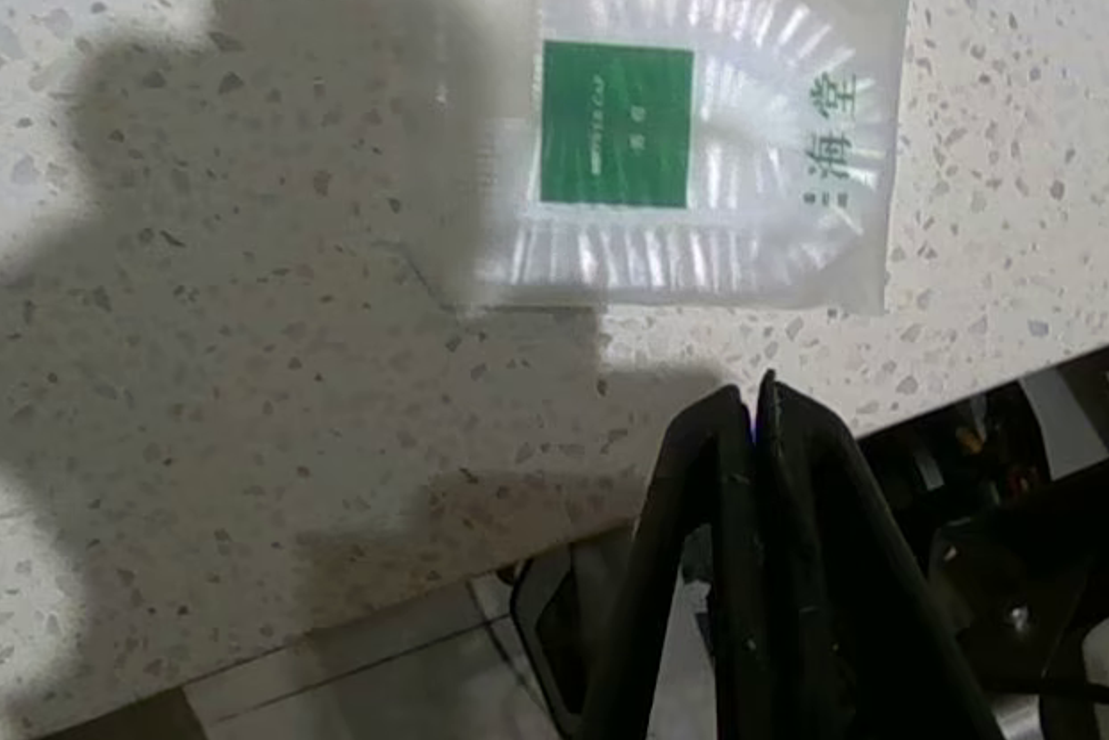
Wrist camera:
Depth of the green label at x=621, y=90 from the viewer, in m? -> 0.221 metres.
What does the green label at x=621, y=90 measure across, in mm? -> 28 millimetres.
